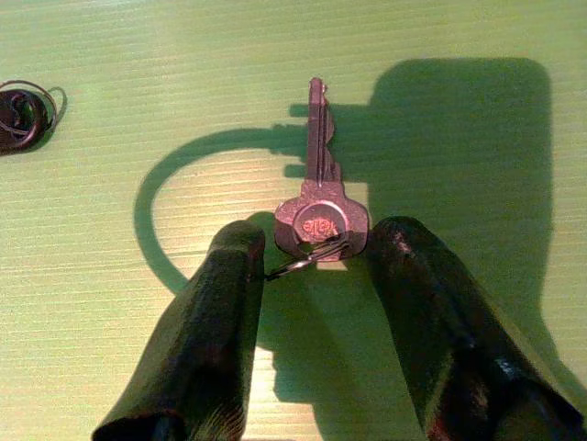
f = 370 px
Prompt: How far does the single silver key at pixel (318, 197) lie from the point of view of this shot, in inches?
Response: 4.2

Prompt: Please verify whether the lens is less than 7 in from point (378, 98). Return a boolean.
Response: true

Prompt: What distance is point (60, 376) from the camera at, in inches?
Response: 4.7

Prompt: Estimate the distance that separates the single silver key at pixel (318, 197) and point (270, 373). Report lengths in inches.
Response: 2.1

